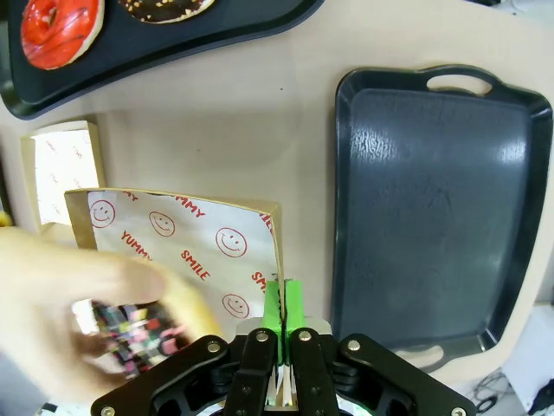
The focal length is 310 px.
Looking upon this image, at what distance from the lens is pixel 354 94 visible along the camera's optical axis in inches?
11.87

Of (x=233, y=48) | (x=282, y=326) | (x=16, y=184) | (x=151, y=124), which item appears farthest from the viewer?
(x=16, y=184)

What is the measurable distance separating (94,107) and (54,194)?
141 mm

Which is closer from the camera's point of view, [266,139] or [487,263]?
[266,139]

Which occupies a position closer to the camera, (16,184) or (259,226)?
(259,226)

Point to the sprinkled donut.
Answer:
(131, 334)

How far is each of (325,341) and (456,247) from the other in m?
0.33

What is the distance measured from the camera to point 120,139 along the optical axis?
332 millimetres

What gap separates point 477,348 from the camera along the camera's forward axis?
401mm

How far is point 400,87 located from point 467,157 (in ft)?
0.38

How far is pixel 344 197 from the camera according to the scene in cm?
33.7

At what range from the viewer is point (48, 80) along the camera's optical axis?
30.4 centimetres

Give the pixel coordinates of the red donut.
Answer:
(59, 29)

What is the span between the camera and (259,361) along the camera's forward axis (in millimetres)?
87

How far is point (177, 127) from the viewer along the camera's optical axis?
1.069ft

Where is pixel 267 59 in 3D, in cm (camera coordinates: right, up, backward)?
(-1.1, 16.1, -29.7)

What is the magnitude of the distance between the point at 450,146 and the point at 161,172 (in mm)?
333

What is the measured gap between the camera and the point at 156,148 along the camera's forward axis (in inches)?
13.17

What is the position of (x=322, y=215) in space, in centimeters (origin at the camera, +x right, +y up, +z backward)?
(5.1, 0.0, -35.5)
